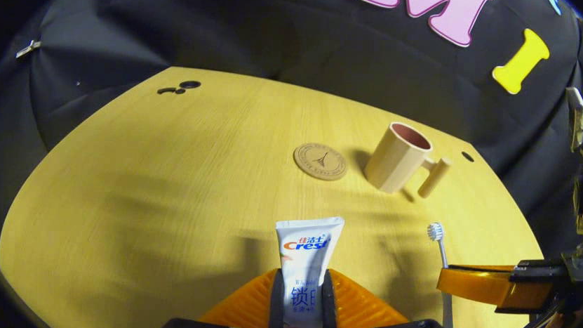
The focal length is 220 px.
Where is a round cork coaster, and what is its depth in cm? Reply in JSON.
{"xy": [320, 161], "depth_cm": 35.8}
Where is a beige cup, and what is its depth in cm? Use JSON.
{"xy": [401, 152], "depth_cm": 29.2}
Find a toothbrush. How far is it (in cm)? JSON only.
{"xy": [436, 230], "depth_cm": 21.1}
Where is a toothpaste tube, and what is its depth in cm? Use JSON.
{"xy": [308, 237], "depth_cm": 12.3}
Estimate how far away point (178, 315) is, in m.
0.137
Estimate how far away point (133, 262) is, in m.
0.157
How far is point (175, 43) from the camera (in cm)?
41.8
